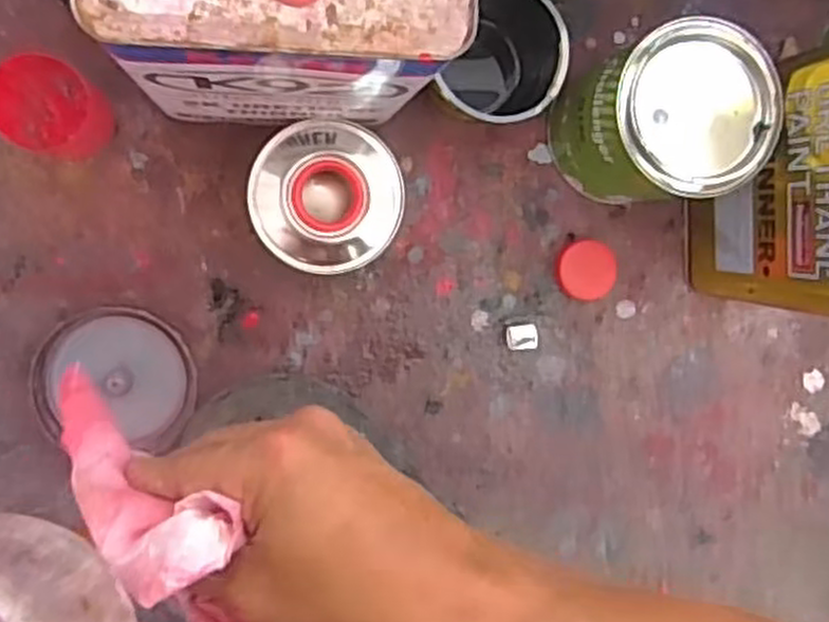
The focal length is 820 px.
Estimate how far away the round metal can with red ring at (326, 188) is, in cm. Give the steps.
Edges: (245, 198), (405, 198)
Actual size ≈ 10.8 cm
Apparent size = 405 - 245 = 160 px
Depth = focal length · actual size / apparent size = 820 · 10.8 / 160 = 55.4 cm
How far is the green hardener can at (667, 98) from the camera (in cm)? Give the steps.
Edges: (553, 110), (784, 110)
Actual size ≈ 15.8 cm
Apparent size = 784 - 553 = 231 px
Depth = focal length · actual size / apparent size = 820 · 15.8 / 231 = 56.1 cm
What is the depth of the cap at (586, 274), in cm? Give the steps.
Edges: (586, 238), (586, 303)
Actual size ≈ 4.9 cm
Apparent size = 303 - 238 = 65 px
Depth = focal length · actual size / apparent size = 820 · 4.9 / 65 = 61.8 cm
